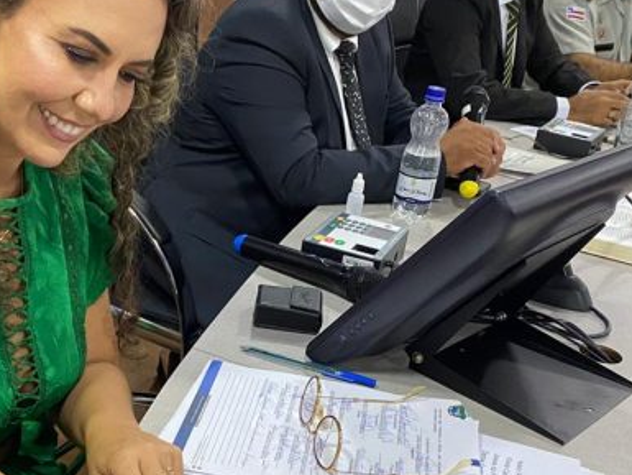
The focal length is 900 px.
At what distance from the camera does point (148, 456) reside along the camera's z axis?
889 millimetres

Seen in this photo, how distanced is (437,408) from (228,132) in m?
0.98

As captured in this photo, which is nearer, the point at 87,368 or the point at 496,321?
the point at 87,368

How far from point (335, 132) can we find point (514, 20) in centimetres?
120

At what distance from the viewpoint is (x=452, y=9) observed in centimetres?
268

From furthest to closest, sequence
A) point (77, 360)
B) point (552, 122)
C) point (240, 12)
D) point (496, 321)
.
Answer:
point (552, 122), point (240, 12), point (496, 321), point (77, 360)

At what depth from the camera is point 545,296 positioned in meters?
1.49

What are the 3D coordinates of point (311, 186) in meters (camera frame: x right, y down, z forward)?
(-0.01, -0.10, 1.79)

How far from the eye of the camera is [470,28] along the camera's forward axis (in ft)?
8.79

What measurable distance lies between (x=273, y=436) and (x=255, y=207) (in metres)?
1.01

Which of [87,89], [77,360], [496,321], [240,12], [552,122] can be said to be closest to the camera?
[87,89]

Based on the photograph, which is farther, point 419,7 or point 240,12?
point 419,7

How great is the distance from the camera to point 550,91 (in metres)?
3.37

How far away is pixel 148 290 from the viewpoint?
1.82 metres

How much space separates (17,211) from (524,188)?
56 centimetres

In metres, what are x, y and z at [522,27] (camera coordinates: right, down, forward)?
(0.68, -0.70, 3.10)

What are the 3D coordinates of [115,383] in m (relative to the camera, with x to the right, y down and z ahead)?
(-0.25, 0.18, 1.10)

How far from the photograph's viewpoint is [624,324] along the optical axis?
147cm

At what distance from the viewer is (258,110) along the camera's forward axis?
1823 mm

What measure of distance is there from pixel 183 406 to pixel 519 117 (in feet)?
6.02

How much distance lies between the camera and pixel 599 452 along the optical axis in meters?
1.10

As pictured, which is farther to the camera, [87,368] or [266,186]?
[266,186]

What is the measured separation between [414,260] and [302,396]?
21 cm
